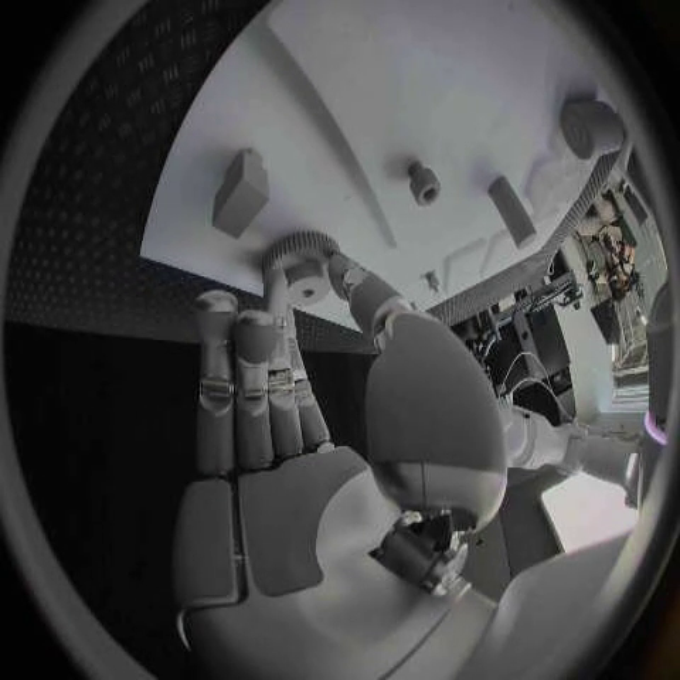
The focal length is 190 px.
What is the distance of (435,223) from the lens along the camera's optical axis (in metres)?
0.116

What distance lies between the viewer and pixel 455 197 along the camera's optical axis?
3.68 inches

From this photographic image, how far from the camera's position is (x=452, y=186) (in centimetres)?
8.5

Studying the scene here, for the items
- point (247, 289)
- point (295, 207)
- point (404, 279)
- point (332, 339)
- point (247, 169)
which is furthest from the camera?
point (332, 339)

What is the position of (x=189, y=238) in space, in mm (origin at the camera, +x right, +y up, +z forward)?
(-82, 45, 83)

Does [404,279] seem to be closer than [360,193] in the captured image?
No

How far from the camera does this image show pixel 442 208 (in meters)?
0.102

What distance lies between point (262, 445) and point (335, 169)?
10.9 centimetres

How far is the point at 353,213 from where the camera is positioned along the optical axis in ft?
0.355

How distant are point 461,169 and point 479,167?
0.047 ft

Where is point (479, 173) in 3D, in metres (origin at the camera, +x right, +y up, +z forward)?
(0.085, 0.078, 0.077)

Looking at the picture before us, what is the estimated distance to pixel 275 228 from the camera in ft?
0.335

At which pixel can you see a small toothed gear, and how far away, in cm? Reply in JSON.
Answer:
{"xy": [305, 264], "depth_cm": 11.7}

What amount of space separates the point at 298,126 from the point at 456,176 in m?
0.085

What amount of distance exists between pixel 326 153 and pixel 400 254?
0.110 m

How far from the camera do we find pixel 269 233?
0.341 feet

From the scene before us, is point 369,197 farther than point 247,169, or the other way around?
point 369,197

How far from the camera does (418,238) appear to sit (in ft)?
0.421
